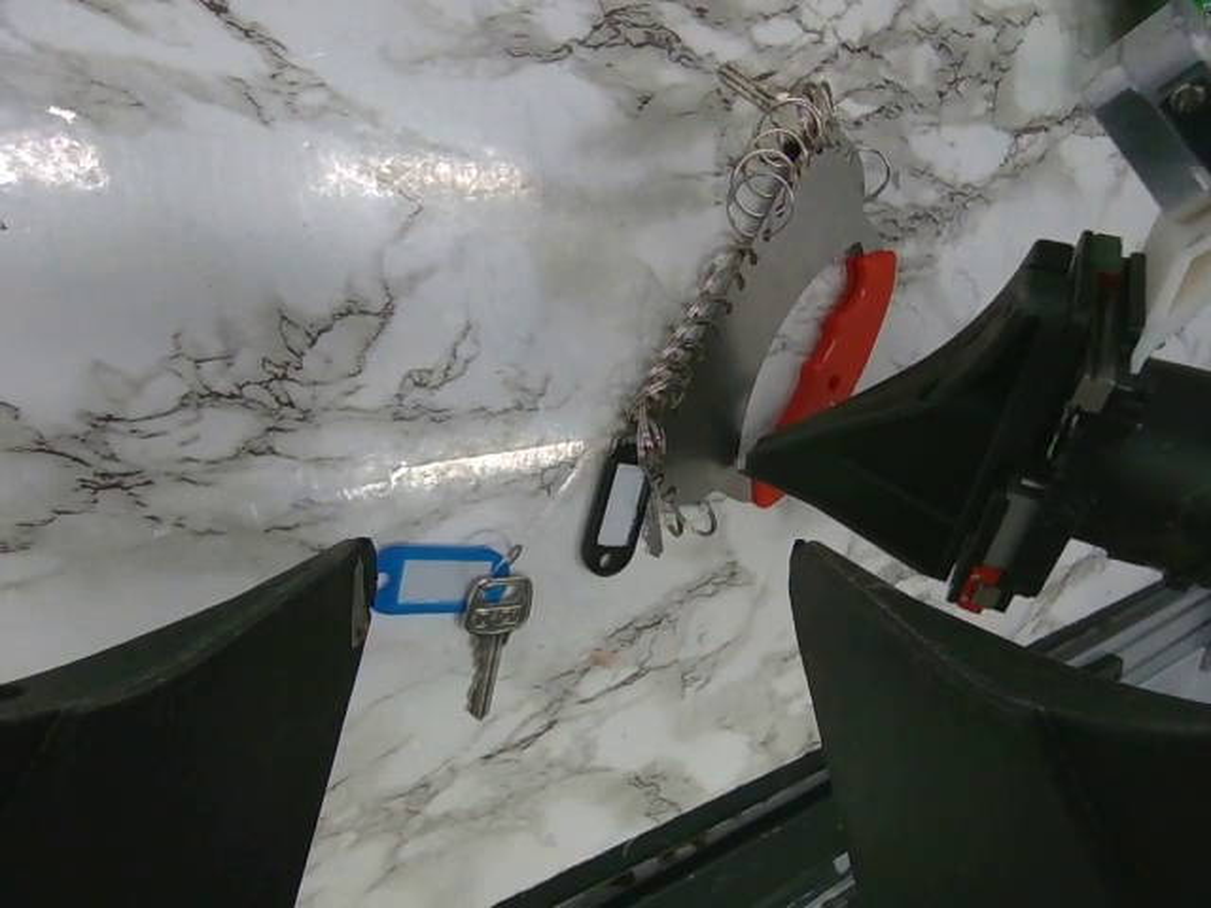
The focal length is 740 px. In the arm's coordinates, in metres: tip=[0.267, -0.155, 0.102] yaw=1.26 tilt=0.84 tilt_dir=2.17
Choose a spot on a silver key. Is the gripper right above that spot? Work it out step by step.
Silver key: at (494, 615)
Where the gripper would land: (419, 465)
Offset right in the picture ~ 0.022 m
Offset up in the picture ~ -0.054 m
Picture right, in the arm's axes = (cos(yaw), sin(yaw)) = (cos(1.26), sin(1.26)) = (0.306, 0.952)
Picture up, in the arm's axes = (-sin(yaw), cos(yaw)) = (-0.952, 0.306)
Move = offset right * picture right + offset up * picture up = 0.022 * (0.306, 0.952) + (-0.054) * (-0.952, 0.306) = (0.058, 0.004) m
Goal = tip + move = (0.267, -0.155) + (0.058, 0.004) = (0.325, -0.151) m
Distance to move = sqrt(0.058**2 + 0.004**2) = 0.058 m
Lined up (within 0.02 m)? 0.058 >= 0.02, so no
